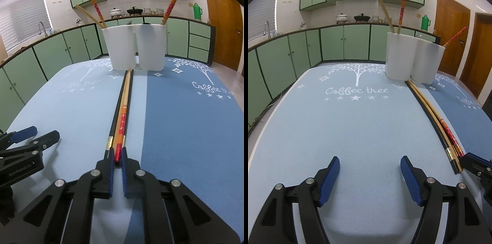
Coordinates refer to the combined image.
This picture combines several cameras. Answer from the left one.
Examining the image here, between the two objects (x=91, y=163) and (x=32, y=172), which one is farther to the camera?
(x=91, y=163)

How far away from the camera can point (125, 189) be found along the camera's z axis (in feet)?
0.23

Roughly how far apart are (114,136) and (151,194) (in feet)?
0.32

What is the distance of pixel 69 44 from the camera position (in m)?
1.27

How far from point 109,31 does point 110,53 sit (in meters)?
0.06

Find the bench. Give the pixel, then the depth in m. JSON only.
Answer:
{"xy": [182, 116], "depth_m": 0.159}

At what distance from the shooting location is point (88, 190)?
59mm

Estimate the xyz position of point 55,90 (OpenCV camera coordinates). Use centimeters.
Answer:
(-18.8, -9.1, 27.9)

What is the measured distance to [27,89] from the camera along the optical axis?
0.96m

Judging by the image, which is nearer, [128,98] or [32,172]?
[32,172]

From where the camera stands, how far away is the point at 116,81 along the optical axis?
0.25m

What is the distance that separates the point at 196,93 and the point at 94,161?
21.7cm

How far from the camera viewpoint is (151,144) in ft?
0.45

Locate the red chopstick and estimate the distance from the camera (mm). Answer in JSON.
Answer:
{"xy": [120, 131], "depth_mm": 148}

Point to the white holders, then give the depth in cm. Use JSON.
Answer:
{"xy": [133, 48], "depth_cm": 23.8}

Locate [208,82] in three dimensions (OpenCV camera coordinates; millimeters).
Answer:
(215, -98, 213)

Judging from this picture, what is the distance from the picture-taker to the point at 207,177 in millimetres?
94

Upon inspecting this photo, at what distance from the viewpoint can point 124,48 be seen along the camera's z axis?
235mm

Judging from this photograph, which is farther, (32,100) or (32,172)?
(32,100)

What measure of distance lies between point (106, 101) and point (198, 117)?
0.529 feet
